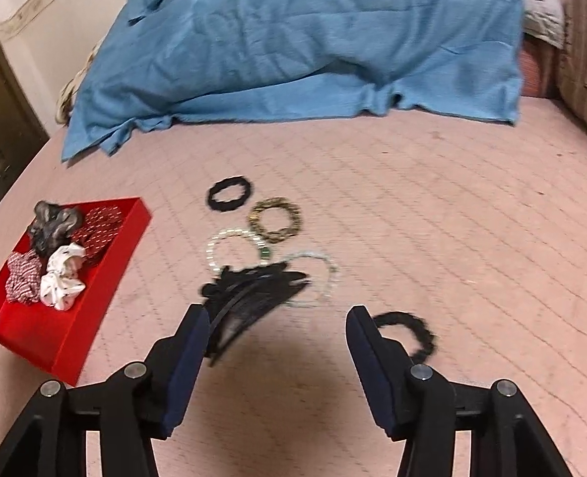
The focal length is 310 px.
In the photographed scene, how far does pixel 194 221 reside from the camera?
34.4 centimetres

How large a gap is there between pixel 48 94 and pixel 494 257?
1.530m

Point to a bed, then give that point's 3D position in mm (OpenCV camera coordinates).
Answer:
[455,237], at (159, -1, 269)

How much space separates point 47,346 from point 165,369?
30.1 centimetres

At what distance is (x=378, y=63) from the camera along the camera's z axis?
0.427m

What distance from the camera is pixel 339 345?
22.5 cm

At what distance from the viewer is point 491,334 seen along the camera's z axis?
0.200 m

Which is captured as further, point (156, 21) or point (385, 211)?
point (156, 21)

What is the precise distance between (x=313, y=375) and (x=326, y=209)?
17.4 centimetres

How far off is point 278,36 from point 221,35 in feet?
0.339

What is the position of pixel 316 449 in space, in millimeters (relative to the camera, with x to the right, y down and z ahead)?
(18, 144, 172)

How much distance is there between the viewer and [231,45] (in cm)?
44.0

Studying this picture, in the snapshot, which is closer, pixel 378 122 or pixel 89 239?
pixel 89 239

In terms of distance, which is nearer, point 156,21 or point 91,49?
point 156,21

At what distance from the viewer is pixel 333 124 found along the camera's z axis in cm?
43.0

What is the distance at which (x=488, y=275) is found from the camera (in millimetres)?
235

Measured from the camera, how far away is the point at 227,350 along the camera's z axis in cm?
23.5

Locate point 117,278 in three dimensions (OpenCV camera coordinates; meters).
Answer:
(-0.195, 0.045, 0.297)
